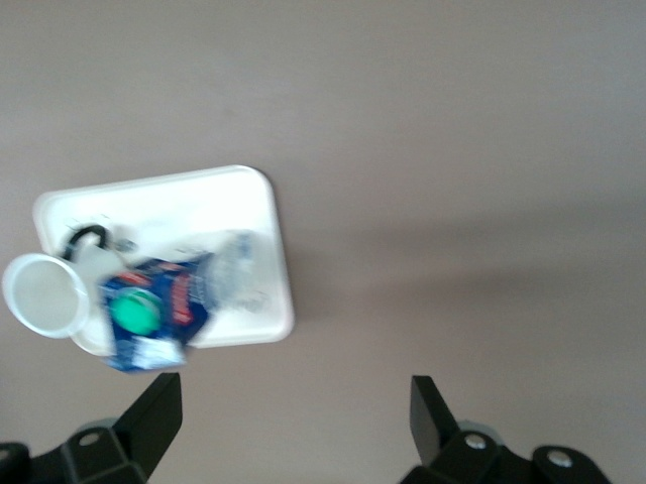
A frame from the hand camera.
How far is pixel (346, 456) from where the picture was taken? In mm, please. 539 millimetres
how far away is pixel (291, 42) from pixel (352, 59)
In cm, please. 7.1 centimetres
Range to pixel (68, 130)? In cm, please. 47.8 centimetres
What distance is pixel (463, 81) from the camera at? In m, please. 0.417 metres
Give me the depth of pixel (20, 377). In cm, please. 57.0 centimetres
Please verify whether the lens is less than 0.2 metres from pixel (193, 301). no
